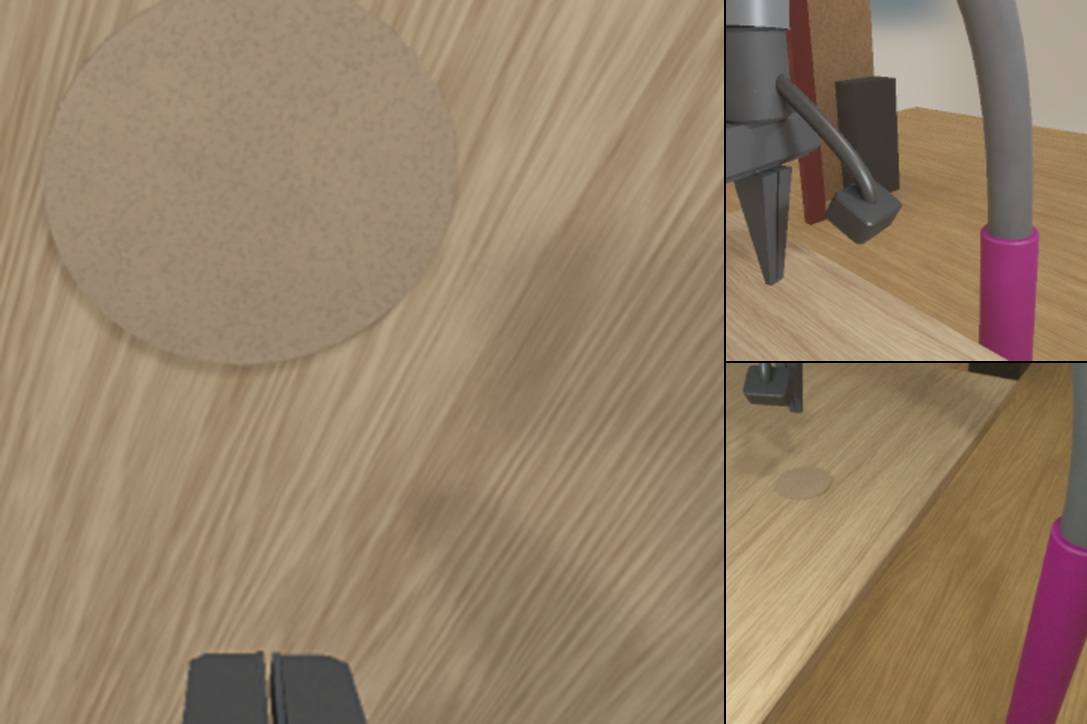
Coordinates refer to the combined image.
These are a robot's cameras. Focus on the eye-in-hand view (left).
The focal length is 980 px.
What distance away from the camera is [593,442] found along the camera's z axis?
0.260 meters

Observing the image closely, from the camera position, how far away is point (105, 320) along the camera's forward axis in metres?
0.217

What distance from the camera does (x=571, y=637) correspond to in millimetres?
302

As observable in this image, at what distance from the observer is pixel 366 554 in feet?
0.890

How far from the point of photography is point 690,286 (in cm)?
23.8

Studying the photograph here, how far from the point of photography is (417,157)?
0.667 feet

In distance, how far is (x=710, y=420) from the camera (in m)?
0.262

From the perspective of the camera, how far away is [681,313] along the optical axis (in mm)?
242

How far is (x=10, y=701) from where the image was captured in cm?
28.5
